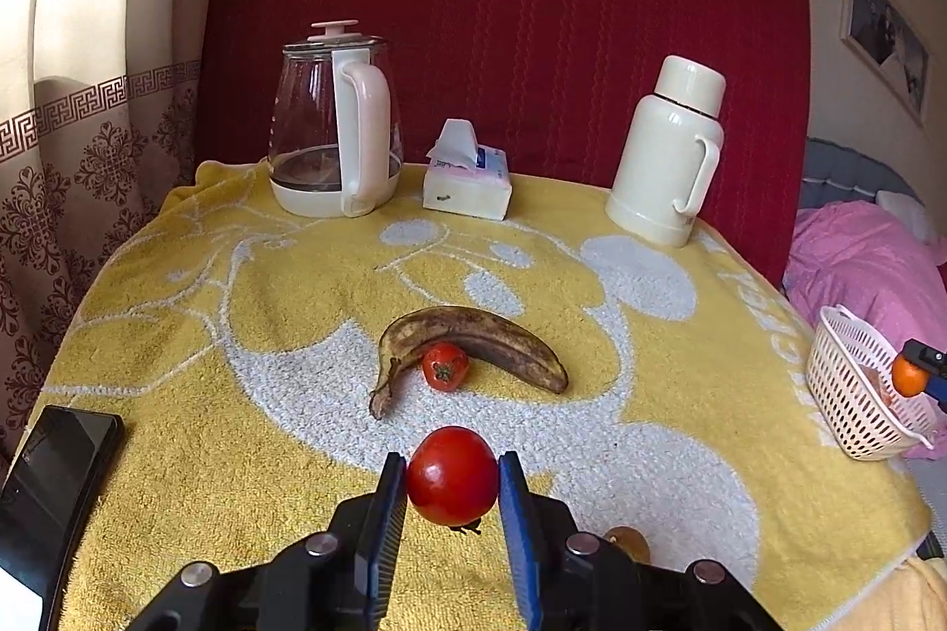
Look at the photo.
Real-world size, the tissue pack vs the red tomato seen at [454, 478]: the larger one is the tissue pack.
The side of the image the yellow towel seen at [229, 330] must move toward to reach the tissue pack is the right.
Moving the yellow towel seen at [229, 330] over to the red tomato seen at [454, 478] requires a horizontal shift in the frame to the right.
